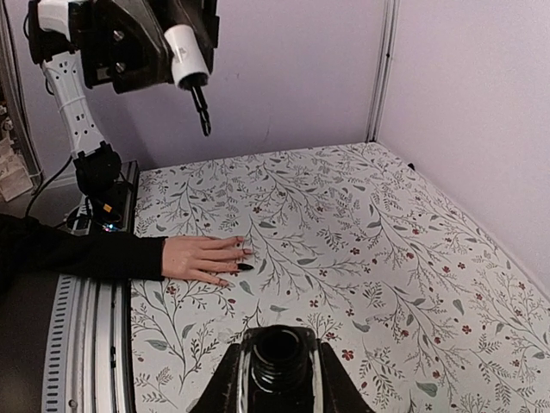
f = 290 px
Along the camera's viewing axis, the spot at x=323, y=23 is 66.9 centimetres out.
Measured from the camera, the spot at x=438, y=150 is 66.9 centimetres away.
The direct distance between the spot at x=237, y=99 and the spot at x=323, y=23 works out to 31.2 centimetres.
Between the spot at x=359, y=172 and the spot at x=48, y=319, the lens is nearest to the spot at x=48, y=319.
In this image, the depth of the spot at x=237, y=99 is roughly 72.8 centimetres.
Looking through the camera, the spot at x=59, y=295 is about 37.9 centimetres away.
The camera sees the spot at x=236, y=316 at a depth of 38.8 centimetres.
